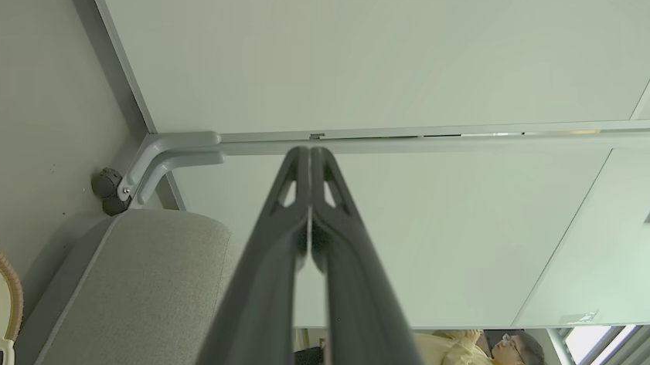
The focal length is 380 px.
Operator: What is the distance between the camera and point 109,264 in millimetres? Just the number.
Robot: 622
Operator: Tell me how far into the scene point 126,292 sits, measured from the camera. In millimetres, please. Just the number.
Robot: 584
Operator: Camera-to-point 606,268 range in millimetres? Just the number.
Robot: 1363
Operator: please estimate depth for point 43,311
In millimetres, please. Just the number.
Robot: 573
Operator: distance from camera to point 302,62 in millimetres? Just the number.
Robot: 784
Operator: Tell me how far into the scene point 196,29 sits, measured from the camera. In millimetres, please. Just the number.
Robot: 725
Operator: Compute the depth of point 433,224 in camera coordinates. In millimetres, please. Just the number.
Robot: 1174
